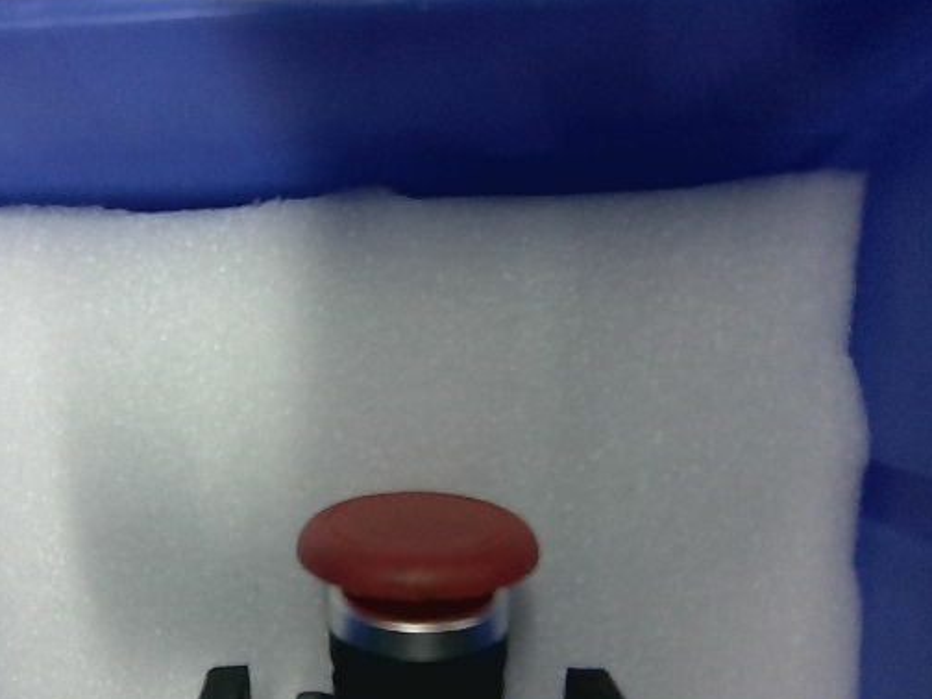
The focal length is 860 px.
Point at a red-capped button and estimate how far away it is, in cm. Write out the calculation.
Location: (398, 548)
Endpoints: (298, 549), (537, 549)
Span in pixels = 537 − 298 = 239 px
Real span ≈ 3.7 cm
Distance = focal length × real span ÷ span in pixels = 860 × 3.7 ÷ 239 = 13.3 cm
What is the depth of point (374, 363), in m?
0.155
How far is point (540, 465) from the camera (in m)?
0.157
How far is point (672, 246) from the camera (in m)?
0.152
